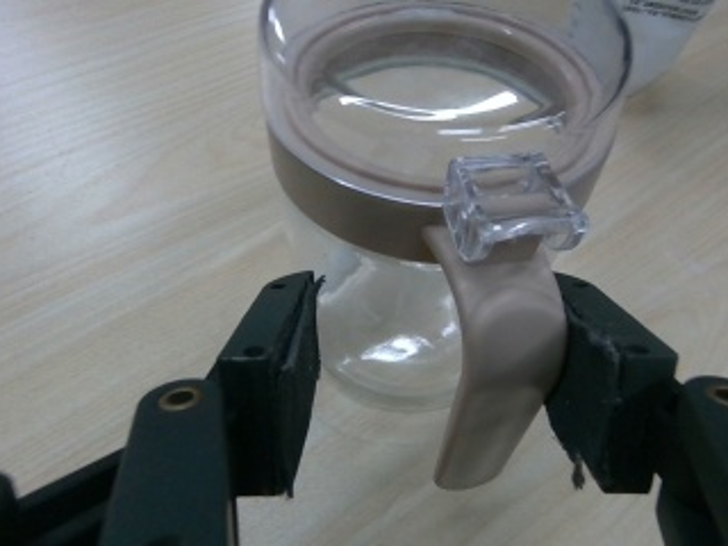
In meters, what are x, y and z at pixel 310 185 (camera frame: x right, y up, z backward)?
(-0.011, 0.018, -0.101)

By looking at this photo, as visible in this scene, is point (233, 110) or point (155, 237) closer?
point (155, 237)

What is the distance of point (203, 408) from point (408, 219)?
58mm

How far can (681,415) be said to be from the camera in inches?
2.57

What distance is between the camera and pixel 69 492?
0.065m

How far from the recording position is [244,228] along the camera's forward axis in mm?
212

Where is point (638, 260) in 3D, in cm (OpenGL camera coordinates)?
(11.5, 0.5, -20.1)

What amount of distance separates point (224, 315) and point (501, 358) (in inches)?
5.14

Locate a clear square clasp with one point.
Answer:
(515, 203)

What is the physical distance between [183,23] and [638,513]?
349 mm

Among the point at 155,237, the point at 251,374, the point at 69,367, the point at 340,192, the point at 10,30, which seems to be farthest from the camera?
the point at 10,30

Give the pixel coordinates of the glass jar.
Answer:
(440, 180)

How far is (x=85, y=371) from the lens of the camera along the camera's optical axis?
0.567 ft

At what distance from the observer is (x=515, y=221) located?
76 mm

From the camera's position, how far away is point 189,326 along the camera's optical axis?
0.603 ft

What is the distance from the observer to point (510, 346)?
0.079m

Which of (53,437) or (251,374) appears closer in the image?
(251,374)

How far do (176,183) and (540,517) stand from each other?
19.8 cm

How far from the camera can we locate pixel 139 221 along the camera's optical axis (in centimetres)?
21.4
